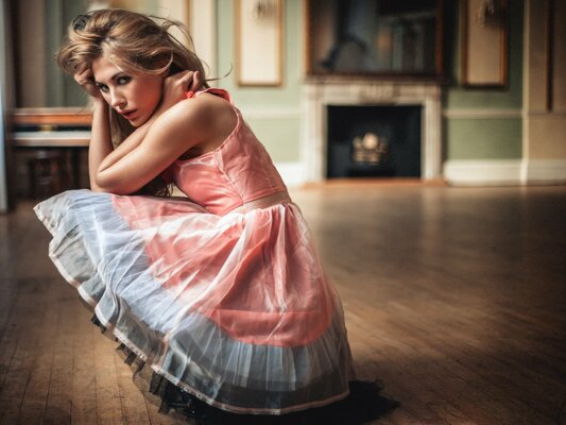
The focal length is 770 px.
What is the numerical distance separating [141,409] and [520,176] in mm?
8945

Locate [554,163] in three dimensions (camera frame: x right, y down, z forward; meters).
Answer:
(3.47, -0.63, 9.87)

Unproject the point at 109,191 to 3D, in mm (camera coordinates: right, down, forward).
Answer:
(-350, -42, 1547)

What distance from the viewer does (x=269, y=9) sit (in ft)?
28.5

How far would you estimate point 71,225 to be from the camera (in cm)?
150

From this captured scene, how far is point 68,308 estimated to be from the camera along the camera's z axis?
106 inches

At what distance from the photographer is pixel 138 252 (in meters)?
1.45

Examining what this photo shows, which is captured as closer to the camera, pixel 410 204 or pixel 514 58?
pixel 410 204

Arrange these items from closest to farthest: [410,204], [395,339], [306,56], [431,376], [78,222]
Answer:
[78,222]
[431,376]
[395,339]
[410,204]
[306,56]

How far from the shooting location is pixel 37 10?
812cm

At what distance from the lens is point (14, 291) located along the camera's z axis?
3.01m

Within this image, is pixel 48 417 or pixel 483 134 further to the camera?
pixel 483 134

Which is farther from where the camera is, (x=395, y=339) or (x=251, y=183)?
(x=395, y=339)

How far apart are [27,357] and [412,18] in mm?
8006

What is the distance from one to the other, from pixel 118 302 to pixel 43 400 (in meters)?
0.43

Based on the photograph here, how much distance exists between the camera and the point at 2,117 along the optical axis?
6.65 metres

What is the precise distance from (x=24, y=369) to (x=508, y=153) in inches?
341

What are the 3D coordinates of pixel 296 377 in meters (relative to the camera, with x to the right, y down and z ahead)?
(0.03, 0.31, 1.43)

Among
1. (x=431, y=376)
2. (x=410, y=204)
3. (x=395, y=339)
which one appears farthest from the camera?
(x=410, y=204)

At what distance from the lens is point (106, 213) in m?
1.50

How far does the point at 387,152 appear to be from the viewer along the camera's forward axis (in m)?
9.43

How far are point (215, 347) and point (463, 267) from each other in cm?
233

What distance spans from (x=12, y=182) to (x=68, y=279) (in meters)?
5.56
